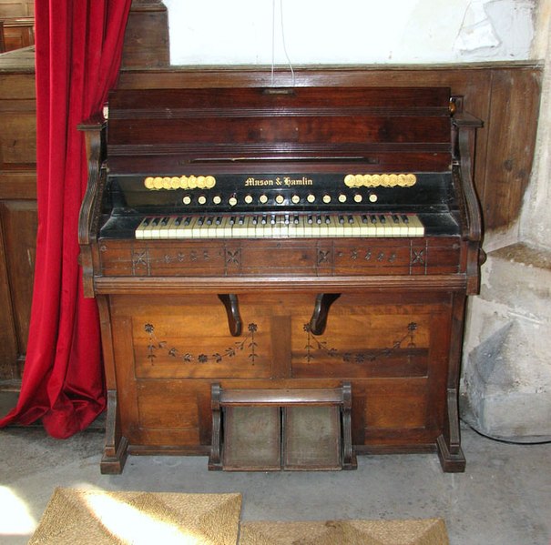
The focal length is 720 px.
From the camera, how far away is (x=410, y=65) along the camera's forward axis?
2758 mm

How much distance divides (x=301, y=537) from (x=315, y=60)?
1740 millimetres

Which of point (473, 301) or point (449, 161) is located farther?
point (473, 301)

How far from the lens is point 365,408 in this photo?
8.84ft

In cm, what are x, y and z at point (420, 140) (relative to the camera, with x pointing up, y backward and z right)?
(45, -245, 49)

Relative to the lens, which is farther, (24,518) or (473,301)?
(473,301)

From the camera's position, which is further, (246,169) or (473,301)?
(473,301)

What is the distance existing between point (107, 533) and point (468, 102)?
202cm

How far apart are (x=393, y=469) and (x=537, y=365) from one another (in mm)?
691

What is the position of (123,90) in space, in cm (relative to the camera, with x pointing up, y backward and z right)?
(62, -248, -52)

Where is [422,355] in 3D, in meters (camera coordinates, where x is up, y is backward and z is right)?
(-0.30, -2.62, 0.53)

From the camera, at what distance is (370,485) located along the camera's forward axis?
2.60 meters

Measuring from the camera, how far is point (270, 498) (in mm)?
2537

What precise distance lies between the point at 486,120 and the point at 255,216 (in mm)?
1039

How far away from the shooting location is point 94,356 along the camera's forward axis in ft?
9.57

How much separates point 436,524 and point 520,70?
1.68 meters

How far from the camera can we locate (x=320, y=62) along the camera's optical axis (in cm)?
280

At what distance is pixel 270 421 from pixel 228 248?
29.4 inches

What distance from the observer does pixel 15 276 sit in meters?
3.10

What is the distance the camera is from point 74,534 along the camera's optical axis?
2357 mm

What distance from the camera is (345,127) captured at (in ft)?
8.08
